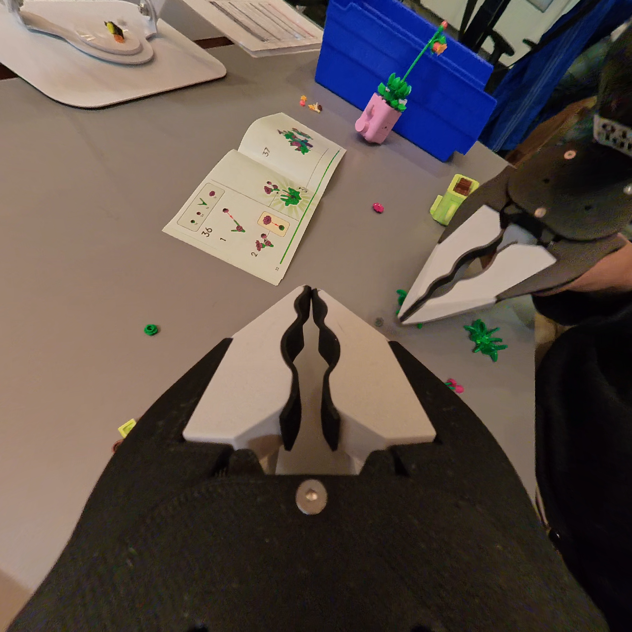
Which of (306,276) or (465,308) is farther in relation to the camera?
(306,276)

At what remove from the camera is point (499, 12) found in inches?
69.02

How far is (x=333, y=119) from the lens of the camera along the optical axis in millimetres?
407

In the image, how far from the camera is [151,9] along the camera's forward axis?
31.8 centimetres

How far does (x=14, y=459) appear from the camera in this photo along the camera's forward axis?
13.0 cm

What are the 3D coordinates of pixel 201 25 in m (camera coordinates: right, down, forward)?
(-0.172, -0.439, 0.400)

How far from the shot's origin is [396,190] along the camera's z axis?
0.376 m

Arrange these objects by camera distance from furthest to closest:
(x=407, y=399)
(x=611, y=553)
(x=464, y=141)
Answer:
1. (x=464, y=141)
2. (x=611, y=553)
3. (x=407, y=399)

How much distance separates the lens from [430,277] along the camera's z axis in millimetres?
200

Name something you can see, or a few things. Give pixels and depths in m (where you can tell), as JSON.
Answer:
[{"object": "green stud", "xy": [150, 329], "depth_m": 0.177}, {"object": "blue bin", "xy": [434, 95], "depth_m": 0.400}, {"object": "open instruction booklet", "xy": [253, 205], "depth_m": 0.250}, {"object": "white tray", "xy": [102, 68], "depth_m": 0.277}, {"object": "lime pot", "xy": [448, 205], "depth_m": 0.348}, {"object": "tiny grey stud", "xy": [378, 321]}]

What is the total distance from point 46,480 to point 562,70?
199.9 cm

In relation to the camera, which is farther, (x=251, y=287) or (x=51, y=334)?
(x=251, y=287)

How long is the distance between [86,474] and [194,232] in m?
0.175

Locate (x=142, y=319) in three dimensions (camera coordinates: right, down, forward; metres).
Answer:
(-0.118, 0.003, 0.181)

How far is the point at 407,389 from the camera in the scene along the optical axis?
0.077 metres

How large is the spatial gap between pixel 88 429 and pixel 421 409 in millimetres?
174

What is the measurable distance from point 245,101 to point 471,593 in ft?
1.514

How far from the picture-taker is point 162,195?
9.22 inches
